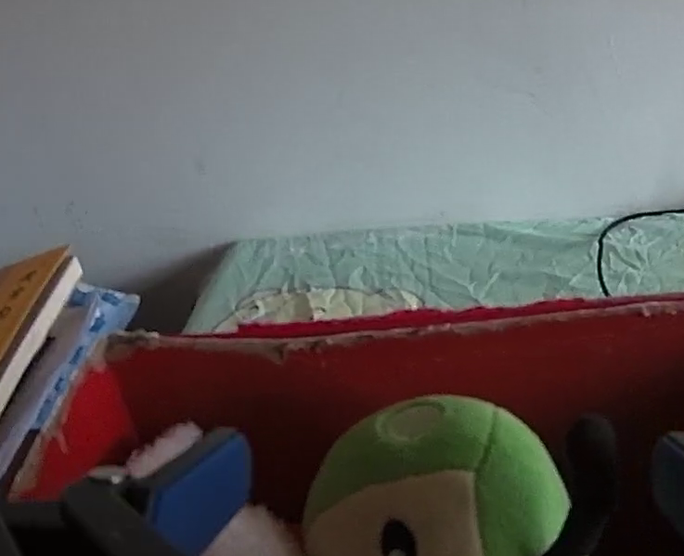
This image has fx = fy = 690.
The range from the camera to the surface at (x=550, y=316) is 229mm.
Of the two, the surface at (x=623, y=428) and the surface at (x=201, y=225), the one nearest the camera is the surface at (x=623, y=428).
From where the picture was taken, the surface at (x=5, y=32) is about 595mm away.
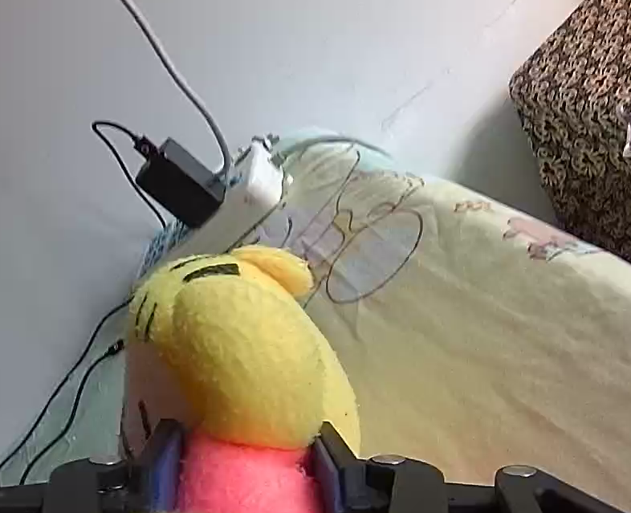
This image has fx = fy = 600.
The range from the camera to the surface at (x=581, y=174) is 582mm.
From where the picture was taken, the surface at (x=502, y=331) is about 207mm away.
